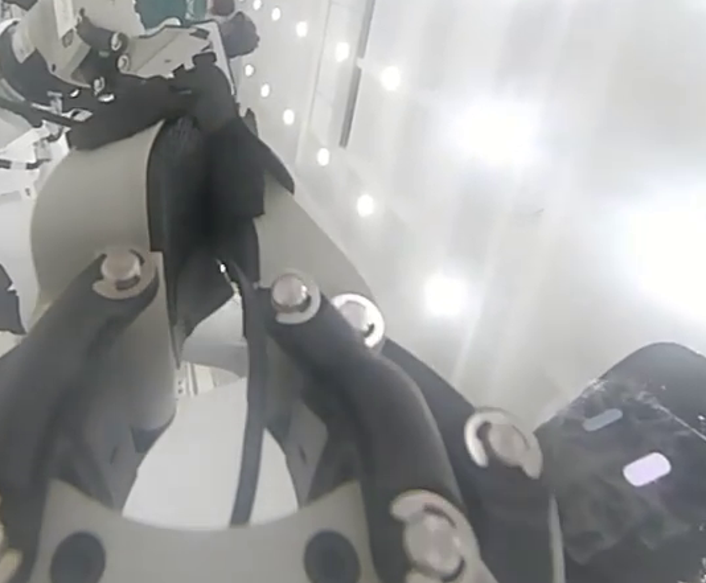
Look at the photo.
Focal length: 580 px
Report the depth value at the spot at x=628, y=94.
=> 418.4 centimetres
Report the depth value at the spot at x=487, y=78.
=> 495.8 centimetres
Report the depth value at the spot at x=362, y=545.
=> 7.1 centimetres
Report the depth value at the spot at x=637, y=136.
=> 419.5 centimetres
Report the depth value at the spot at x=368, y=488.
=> 7.5 centimetres
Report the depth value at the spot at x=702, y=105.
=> 386.6 centimetres
